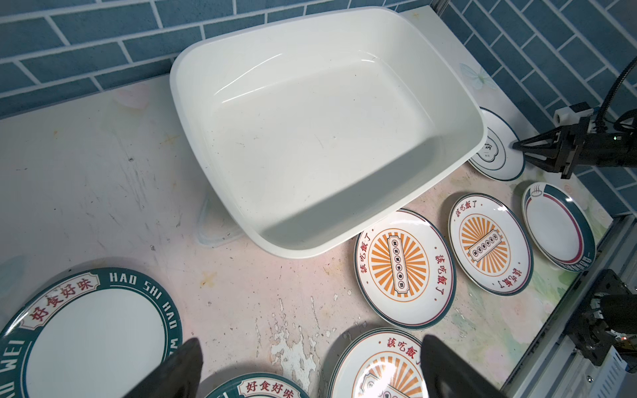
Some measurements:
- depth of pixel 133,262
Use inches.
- approx. 12 inches
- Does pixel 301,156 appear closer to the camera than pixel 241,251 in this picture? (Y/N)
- N
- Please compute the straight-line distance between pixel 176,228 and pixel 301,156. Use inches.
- approx. 9 inches
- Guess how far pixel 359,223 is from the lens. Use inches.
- approx. 11 inches
